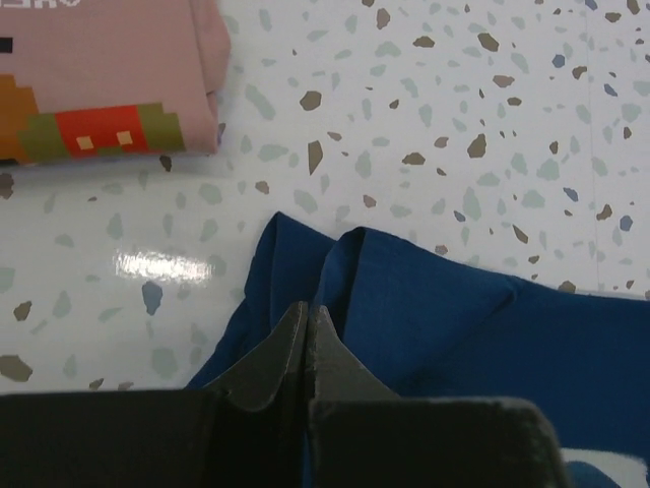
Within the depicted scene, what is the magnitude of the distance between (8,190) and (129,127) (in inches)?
4.00

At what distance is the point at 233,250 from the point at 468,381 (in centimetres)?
19.1

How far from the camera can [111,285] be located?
25.0 centimetres

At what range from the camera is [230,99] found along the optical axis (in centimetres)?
28.9

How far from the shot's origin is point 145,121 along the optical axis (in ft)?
0.723

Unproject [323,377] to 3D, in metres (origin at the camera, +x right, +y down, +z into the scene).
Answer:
(-0.002, 0.027, 0.081)

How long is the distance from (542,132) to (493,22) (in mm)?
109

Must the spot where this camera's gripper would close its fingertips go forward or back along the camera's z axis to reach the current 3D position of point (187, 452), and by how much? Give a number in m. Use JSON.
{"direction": "back", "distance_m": 0.117}

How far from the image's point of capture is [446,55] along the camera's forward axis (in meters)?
0.334

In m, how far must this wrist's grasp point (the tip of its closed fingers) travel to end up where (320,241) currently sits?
0.132

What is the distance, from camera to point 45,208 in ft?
0.822

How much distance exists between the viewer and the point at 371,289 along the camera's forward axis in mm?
270

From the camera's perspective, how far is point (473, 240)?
1.004 ft

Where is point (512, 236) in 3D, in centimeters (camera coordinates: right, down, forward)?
(14.4, -0.9, 31.4)

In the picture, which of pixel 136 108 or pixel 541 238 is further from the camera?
pixel 541 238

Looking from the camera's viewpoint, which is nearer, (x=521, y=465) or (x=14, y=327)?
(x=521, y=465)

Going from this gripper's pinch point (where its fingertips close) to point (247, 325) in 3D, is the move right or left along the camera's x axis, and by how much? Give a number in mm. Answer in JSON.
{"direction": "left", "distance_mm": 47}

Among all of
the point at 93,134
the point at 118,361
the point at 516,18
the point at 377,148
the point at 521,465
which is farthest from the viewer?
the point at 516,18

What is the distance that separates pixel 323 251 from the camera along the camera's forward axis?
0.276m

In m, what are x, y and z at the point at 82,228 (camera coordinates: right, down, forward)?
(-0.160, -0.012, 0.253)

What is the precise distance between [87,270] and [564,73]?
16.46 inches

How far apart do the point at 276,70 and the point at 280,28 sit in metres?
0.037

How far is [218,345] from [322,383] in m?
0.193

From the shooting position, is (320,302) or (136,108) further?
(320,302)

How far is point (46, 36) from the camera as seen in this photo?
21.6 cm

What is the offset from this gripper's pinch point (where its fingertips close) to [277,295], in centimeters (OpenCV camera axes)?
(-2.7, 0.7, 11.4)

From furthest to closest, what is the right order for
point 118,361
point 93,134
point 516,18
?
point 516,18
point 118,361
point 93,134
